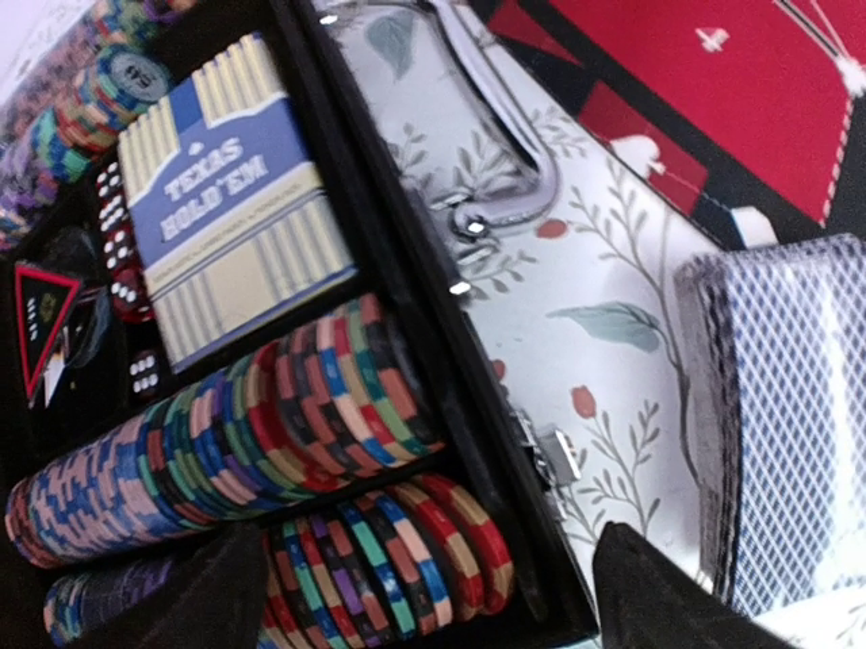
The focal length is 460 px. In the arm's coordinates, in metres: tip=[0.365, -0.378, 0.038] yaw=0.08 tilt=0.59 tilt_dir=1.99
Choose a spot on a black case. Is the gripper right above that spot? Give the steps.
Black case: at (401, 260)
Spot straight below the gripper: (431, 551)
Gap right in the picture: about -0.004 m
Gap up in the picture: about 0.065 m
Picture right, in the arm's axes = (cos(yaw), sin(yaw)) = (cos(0.08), sin(0.08)) = (0.997, 0.080)
Picture up, in the arm's axes = (-sin(yaw), cos(yaw)) = (-0.080, 0.997)
Move = gap right * picture right + gap up * picture up = -0.004 * (0.997, 0.080) + 0.065 * (-0.080, 0.997) = (-0.009, 0.064) m
Target = tip + move = (0.365, -0.378) + (-0.009, 0.064) = (0.356, -0.314) m
Length of the move = sqrt((-0.009)^2 + 0.064^2) = 0.065 m
Lined up (within 0.02 m)? 0.065 >= 0.02, so no
